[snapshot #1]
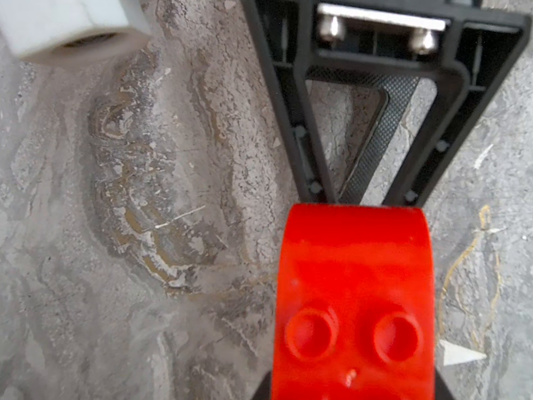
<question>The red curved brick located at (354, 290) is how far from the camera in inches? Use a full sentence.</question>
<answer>The red curved brick located at (354, 290) lies at roughly 2.9 inches from the camera.</answer>
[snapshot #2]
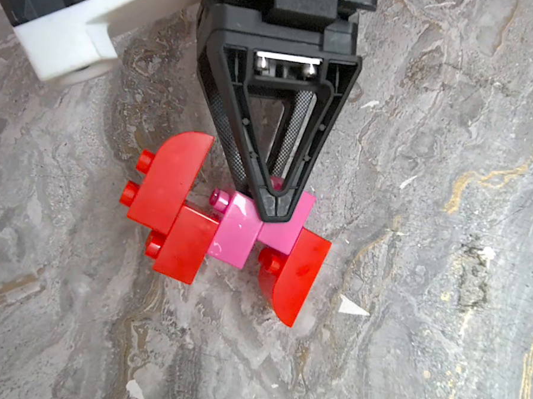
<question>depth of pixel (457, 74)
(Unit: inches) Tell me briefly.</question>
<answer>Pixel (457, 74) has a depth from the camera of 10.4 inches.</answer>
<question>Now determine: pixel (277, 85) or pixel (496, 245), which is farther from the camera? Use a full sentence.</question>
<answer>Depth comparison of pixel (277, 85) and pixel (496, 245): the farther is pixel (496, 245).</answer>
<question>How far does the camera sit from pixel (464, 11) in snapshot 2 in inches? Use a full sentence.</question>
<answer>The estimated depth of pixel (464, 11) in snapshot 2 from the camera is 10.8 inches.</answer>
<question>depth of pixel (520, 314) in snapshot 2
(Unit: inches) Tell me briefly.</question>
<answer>Pixel (520, 314) in snapshot 2 is at a depth of 9.0 inches.</answer>
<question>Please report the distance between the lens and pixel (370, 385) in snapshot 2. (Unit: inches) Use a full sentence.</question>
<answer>The camera's distance to pixel (370, 385) in snapshot 2 comes out to 8.9 inches.</answer>
